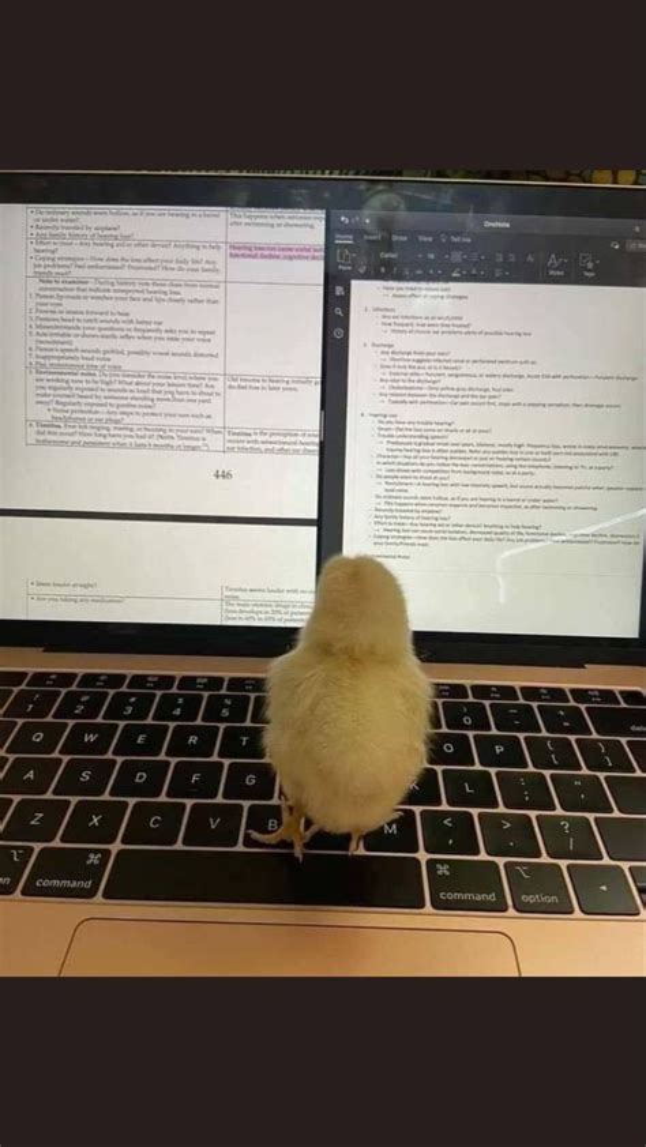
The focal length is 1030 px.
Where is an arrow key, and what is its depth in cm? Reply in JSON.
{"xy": [603, 890], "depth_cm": 29.8}
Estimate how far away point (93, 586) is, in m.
0.408
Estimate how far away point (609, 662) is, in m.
0.408
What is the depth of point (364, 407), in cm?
39.6
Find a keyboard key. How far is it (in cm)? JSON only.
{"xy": [265, 879], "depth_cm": 29.6}
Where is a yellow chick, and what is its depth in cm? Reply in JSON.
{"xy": [348, 707], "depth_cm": 27.1}
